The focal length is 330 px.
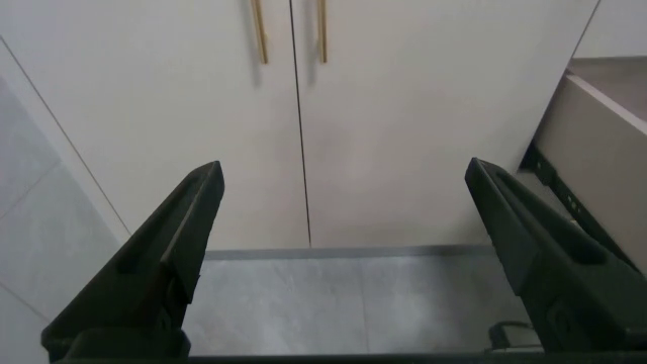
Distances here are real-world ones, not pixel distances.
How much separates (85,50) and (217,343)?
1.891 ft

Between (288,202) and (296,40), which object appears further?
(288,202)

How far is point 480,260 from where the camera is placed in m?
0.792

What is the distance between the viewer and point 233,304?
73.1 cm

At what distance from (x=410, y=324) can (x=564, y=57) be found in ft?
1.835

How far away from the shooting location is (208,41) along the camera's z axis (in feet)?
1.393

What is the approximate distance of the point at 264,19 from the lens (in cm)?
40.7

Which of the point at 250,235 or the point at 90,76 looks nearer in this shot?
the point at 90,76

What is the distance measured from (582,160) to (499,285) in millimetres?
393

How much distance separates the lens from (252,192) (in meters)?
0.605

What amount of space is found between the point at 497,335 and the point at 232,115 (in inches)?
26.04

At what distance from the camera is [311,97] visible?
1.583 feet

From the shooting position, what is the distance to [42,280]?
50.3 centimetres

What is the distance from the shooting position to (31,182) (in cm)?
48.7

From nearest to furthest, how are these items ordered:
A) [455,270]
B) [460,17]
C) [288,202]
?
[460,17] → [288,202] → [455,270]

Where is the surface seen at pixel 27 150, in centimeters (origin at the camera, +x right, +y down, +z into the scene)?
(-44.4, -5.9, 48.2)

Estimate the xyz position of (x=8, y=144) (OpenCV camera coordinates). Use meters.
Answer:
(-0.445, -0.064, 0.454)
